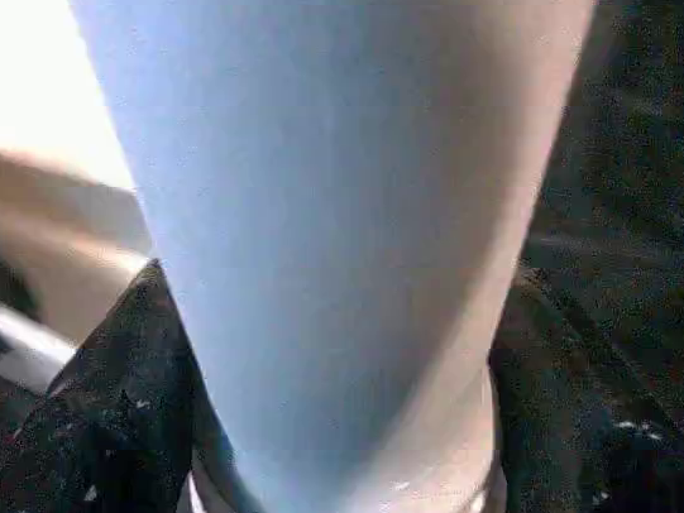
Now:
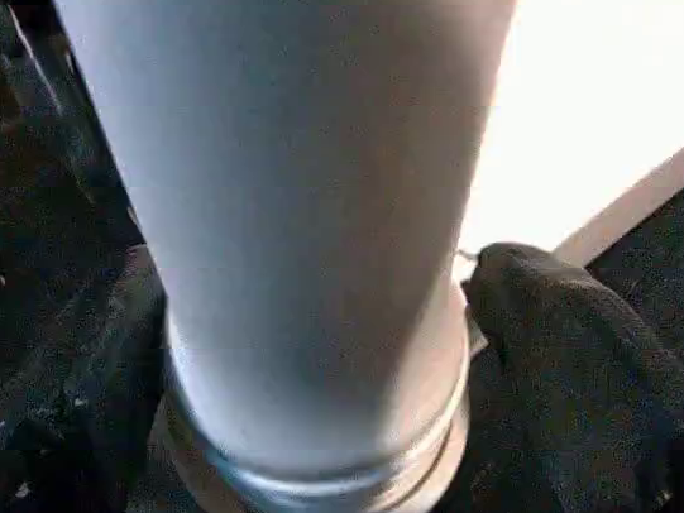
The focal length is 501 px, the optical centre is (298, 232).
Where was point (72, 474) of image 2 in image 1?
on the gripper
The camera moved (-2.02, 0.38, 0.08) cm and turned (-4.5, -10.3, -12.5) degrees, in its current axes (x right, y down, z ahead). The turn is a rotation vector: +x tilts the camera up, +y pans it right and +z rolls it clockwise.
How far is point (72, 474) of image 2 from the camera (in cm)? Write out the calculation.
In image 1: it moves with the camera, so can't triangulate
Depth by eye: about 6.5 cm
